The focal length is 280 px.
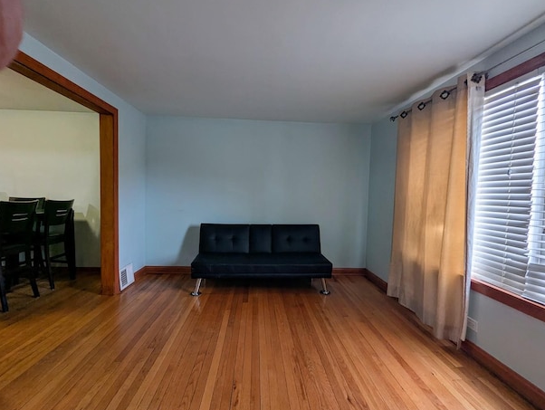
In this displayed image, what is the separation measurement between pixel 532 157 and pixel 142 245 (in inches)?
159

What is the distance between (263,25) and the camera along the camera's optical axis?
1.68 meters

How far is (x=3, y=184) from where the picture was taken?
3748 millimetres

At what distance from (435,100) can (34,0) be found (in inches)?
110

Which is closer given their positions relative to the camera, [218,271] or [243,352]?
[243,352]

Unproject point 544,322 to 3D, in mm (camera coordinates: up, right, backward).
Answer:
(-655, 1513, -1550)

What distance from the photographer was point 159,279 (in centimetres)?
363

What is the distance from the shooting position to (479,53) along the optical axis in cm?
196

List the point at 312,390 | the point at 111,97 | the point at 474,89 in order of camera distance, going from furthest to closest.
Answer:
the point at 111,97 → the point at 474,89 → the point at 312,390

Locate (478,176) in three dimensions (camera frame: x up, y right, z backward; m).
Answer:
(0.20, 1.49, -2.02)

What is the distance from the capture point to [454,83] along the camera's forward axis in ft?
7.67

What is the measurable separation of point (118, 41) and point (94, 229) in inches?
111

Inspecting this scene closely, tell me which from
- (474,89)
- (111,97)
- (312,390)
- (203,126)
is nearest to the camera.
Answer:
(312,390)

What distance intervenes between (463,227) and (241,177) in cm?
266

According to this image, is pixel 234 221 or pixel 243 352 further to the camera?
pixel 234 221

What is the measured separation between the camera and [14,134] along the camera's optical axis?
373 cm

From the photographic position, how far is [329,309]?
2.82m

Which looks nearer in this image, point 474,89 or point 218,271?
point 474,89

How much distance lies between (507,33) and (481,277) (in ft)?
5.29

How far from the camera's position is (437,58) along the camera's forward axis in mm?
2041

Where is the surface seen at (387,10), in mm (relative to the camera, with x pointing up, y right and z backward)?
(1059, 623, -1528)

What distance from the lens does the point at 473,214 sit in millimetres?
2003

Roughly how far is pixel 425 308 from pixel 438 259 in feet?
1.44
